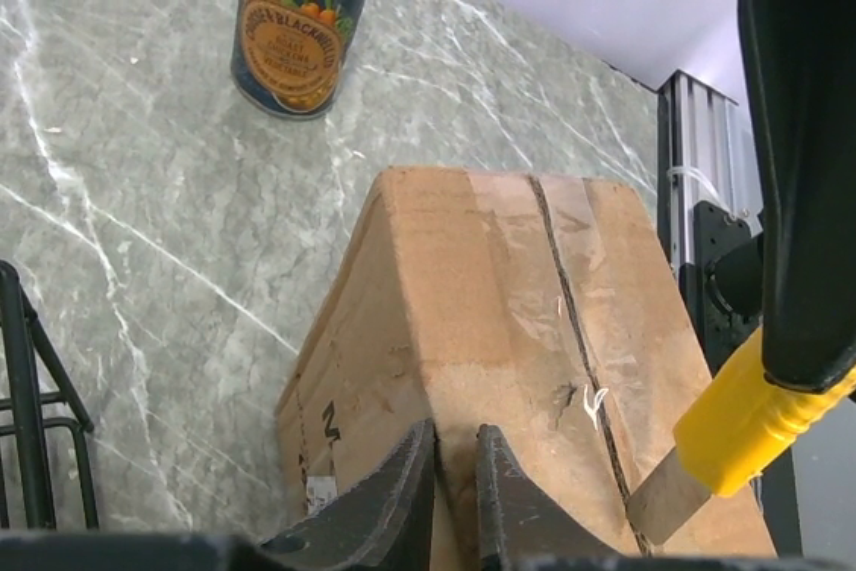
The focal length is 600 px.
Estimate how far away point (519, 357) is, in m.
0.166
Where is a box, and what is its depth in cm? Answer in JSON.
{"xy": [512, 302], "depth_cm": 17.3}
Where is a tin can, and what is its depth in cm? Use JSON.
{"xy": [290, 41], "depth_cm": 36.3}
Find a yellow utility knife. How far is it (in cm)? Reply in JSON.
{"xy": [745, 418], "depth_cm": 11.9}
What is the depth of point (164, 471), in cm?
31.0
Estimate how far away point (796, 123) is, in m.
0.104
